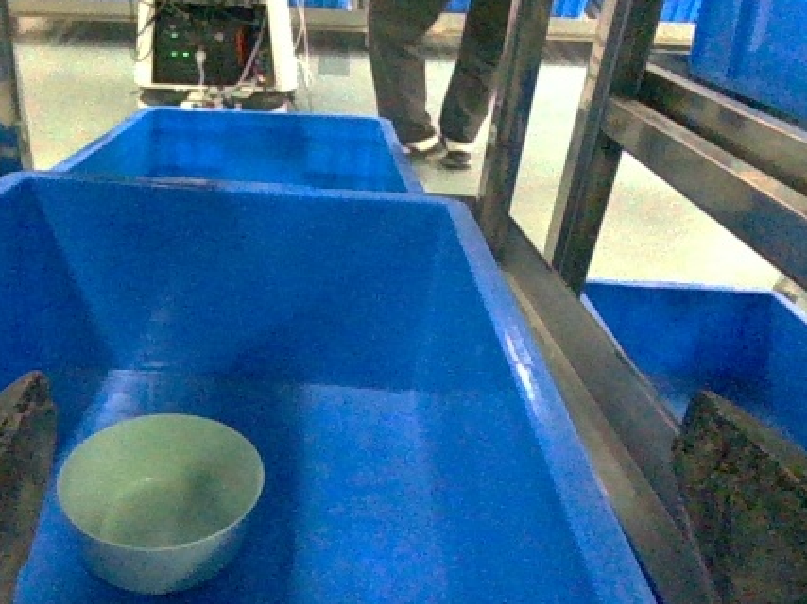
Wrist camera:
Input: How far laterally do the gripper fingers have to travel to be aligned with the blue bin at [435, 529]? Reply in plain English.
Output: The side offset from the fingertips to the blue bin at [435, 529] works out to 7.4 centimetres to the right.
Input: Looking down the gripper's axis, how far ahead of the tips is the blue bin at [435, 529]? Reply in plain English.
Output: The gripper's remaining advance to be level with the blue bin at [435, 529] is 24.3 centimetres.
